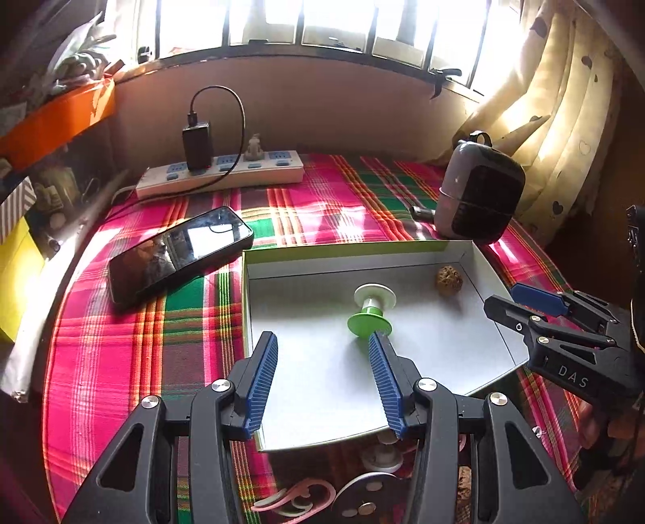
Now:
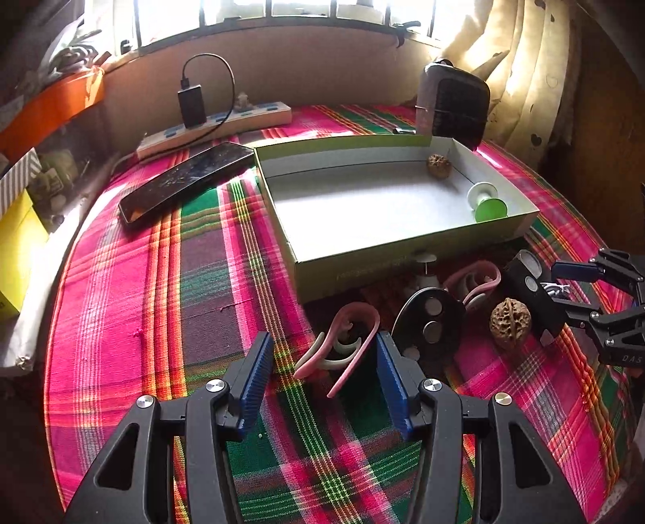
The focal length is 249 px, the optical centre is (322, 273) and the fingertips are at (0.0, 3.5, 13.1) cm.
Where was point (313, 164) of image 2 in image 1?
[308, 269]
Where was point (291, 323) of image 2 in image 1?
[256, 464]
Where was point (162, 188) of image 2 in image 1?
[150, 264]
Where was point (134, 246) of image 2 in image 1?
[119, 330]
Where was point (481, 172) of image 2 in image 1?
[491, 288]
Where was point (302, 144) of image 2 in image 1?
[299, 250]
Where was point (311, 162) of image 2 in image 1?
[306, 267]
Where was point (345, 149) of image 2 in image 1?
[348, 256]
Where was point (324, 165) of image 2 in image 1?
[321, 270]
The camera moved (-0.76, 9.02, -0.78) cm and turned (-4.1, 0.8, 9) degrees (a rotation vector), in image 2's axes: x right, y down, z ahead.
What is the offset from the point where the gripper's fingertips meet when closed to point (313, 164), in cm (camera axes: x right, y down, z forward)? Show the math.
Same point in image 1: (308, 269)
Lens distortion: too large to triangulate
Estimated depth ≈ 22.7 cm
Right of the camera ≈ -0.9 cm
Down from the camera ≈ -10.7 cm
Offset = (right, down, depth) − fingertips = (-0.9, -10.7, 22.7) − (0.0, 3.5, 13.1) = (-0.9, -14.2, 9.6) cm
Between the fingers? no
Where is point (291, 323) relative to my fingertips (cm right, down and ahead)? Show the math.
Same point in image 1: (256, 464)
Lens distortion: too large to triangulate
Estimated depth ≈ 13.5 cm
Right of the camera = (x − centre x) × depth ÷ focal length = (291 − 322) × 13.5 ÷ 249 = -1.7 cm
Down from the camera = (y − centre y) × depth ÷ focal length = (323 − 273) × 13.5 ÷ 249 = 2.7 cm
Offset = (right, down, depth) − fingertips = (-1.7, 2.7, 13.5) − (0.0, 3.5, 13.1) = (-1.7, -0.8, 0.4) cm
Between the fingers? maybe
